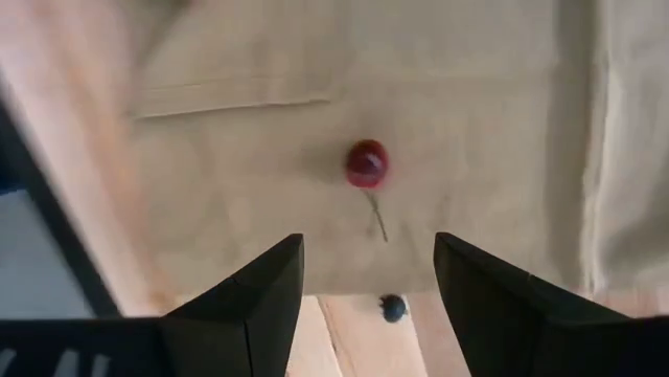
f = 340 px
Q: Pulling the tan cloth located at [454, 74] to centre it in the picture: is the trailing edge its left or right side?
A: right
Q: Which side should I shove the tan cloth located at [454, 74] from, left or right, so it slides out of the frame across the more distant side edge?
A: right
